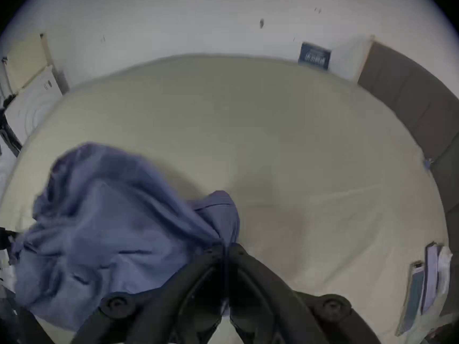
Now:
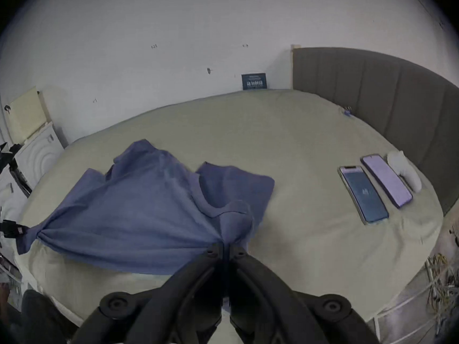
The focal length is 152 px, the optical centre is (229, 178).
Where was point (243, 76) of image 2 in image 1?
[304, 44]
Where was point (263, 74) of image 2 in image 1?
[329, 53]
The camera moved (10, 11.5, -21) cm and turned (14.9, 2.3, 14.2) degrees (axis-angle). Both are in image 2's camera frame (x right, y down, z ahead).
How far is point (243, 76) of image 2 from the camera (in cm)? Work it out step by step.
In image 1: (304, 44)
Lens distortion: too large to triangulate
Depth by eye ≈ 90.2 cm
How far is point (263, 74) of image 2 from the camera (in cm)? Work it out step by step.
In image 1: (329, 53)
Lens distortion: too large to triangulate
Depth by eye ≈ 90.0 cm
